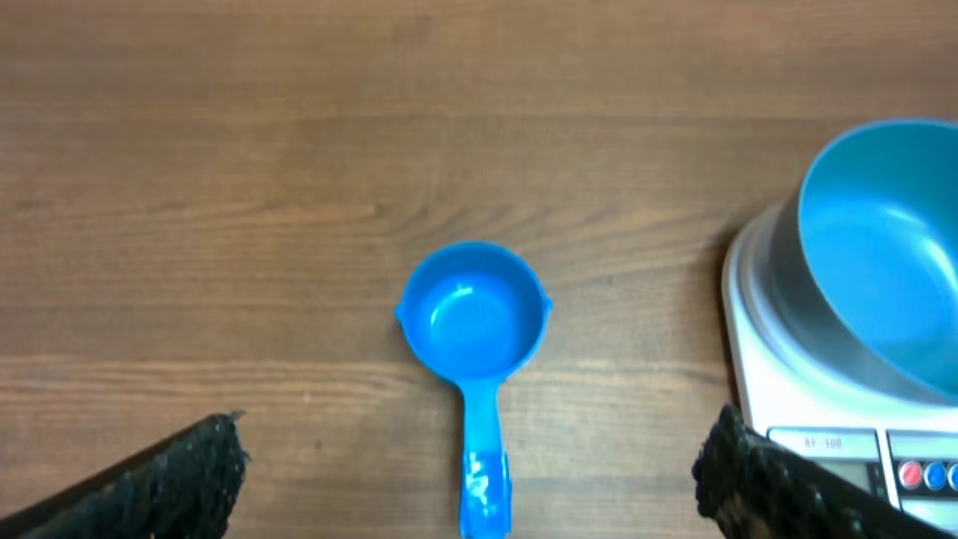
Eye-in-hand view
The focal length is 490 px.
> If this image were projected onto a see-through screen, is the white scale near x=879, y=436 on the right or left for viewers behind the screen?
left
> Sweeping your eyes across from the right edge, would the white scale near x=879, y=436 be seen before or after the midpoint?
before
